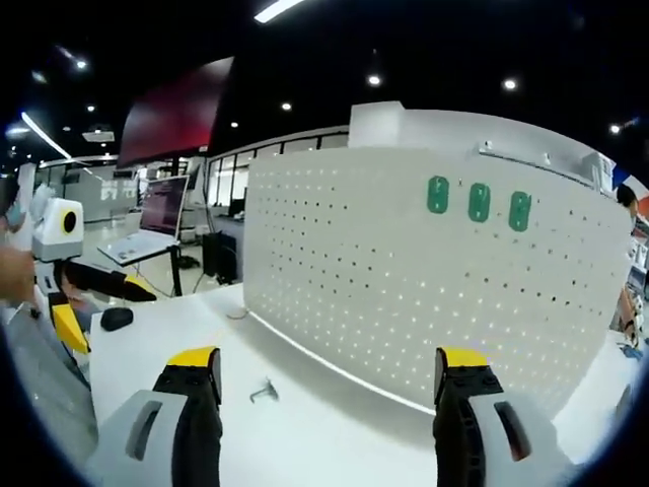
For this image, determine the depth of the laptop at pixel (x=152, y=219).
A: 65.4 cm B: 39.2 cm
Answer: A
Which sits closer to the camera, the pegboard at pixel (x=426, y=294) or the spot at (x=200, y=202), in this frame?
A: the spot at (x=200, y=202) B: the pegboard at pixel (x=426, y=294)
Answer: B
I'd like the distance from the camera to the spot at (x=229, y=341).
A: 89.4 cm B: 137.2 cm C: 58.3 cm D: 38.0 cm
Answer: D
Compute the depth of the spot at (x=311, y=253) in camera coordinates.
A: 35.2 cm B: 71.3 cm C: 144.7 cm
Answer: A
